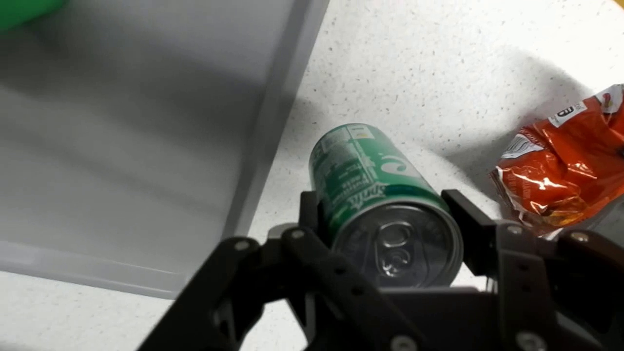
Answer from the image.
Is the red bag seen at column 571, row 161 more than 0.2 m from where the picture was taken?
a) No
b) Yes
b

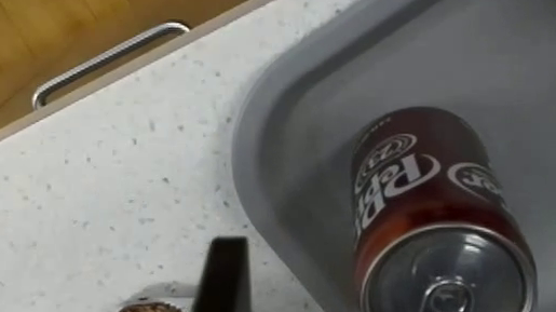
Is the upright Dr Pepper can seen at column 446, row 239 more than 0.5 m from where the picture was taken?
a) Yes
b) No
b

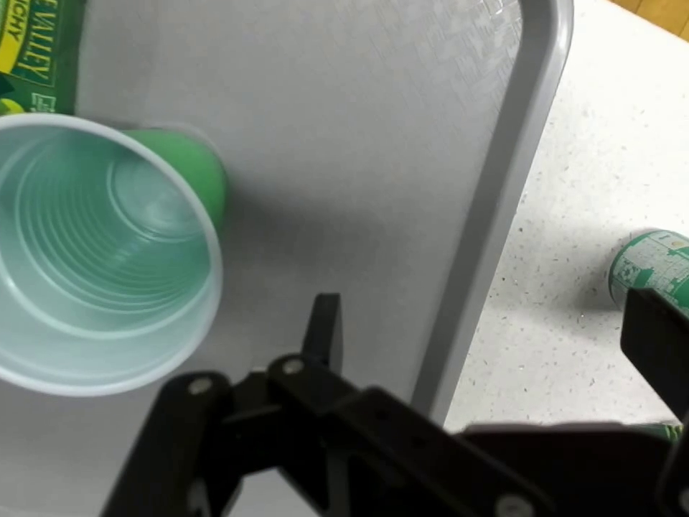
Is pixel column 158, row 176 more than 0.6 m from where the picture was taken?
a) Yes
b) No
b

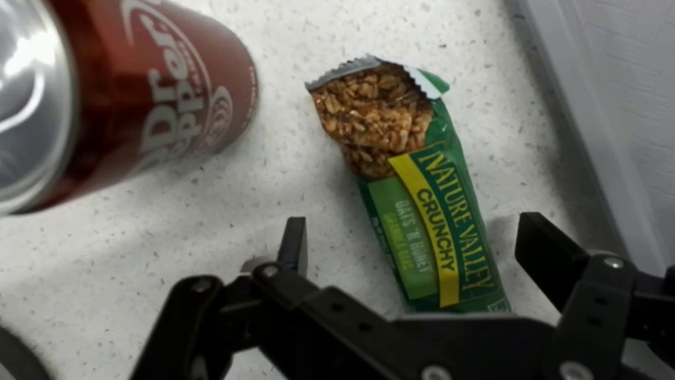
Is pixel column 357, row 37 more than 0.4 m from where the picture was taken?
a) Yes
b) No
b

